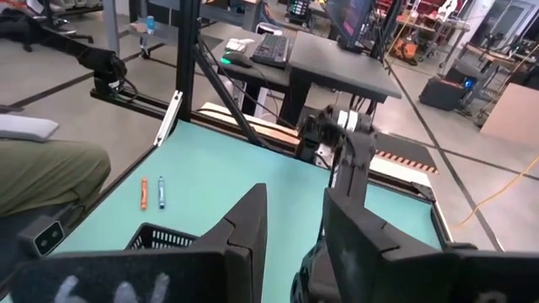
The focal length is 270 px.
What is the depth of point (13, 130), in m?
0.712
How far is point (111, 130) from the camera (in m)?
1.969
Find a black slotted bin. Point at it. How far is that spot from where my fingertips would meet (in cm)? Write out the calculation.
Where the fingertips would meet: at (300, 201), depth ≈ 10.9 cm
Black slotted bin: at (154, 236), depth ≈ 45.7 cm
Ahead = object depth - fingertip depth = 45.7 - 10.9 = 34.8 cm
Right of the fingertips ≈ -21.1 cm
Down from the fingertips ≈ 11.9 cm
Total distance = sqrt(ahead^2 + right^2 + down^2) = sqrt(34.8^2 + (-21.1)^2 + 11.9^2) = 42.4 cm
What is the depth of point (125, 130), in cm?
201.5
